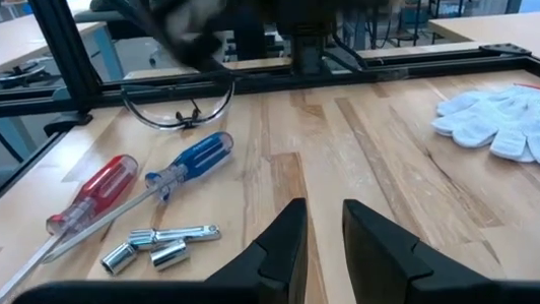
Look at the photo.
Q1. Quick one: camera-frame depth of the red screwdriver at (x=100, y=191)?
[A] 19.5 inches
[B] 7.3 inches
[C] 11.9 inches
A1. C

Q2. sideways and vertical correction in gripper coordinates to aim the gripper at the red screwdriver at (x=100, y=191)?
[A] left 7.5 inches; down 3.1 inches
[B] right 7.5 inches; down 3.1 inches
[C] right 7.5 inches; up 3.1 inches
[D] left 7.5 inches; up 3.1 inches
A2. A

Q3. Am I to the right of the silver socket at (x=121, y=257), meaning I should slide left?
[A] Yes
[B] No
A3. A

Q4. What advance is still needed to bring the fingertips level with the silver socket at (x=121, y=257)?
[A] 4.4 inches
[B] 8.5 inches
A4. A

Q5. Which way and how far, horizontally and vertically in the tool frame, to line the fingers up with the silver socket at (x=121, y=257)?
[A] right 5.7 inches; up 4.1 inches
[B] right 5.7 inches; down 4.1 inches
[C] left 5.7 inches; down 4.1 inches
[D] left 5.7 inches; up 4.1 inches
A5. C

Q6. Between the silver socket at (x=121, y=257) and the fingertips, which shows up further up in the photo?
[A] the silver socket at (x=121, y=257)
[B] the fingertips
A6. B

